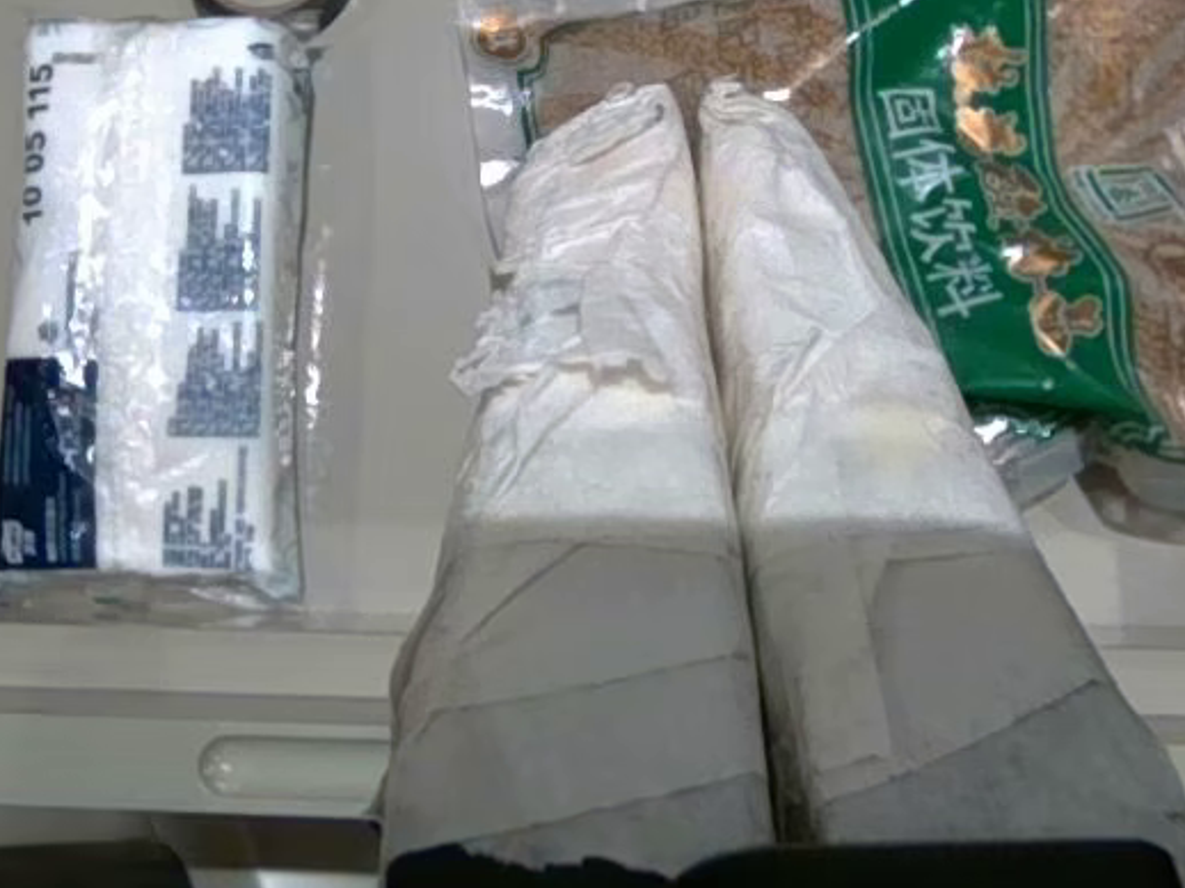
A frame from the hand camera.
Longest side of the tissue pack — how long? [centimetres] Leave out the unit.
=> 17.9
How wide is the tissue pack where the fingers would close on it? [centimetres] Leave out the unit.
=> 9.1
Tell me the distance from the camera to the tissue pack. [centimetres] Leave out the unit.
=> 46.6
